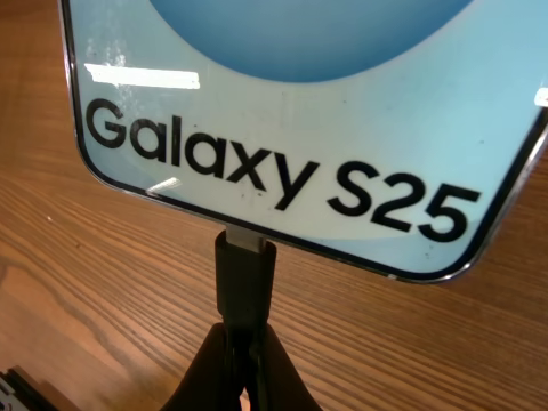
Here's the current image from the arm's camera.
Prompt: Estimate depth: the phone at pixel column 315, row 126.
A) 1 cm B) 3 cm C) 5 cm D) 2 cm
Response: C

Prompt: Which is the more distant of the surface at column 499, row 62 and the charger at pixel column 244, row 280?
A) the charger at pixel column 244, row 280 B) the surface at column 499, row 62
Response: A

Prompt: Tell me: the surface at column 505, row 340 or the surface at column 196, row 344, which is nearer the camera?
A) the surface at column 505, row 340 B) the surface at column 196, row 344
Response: A

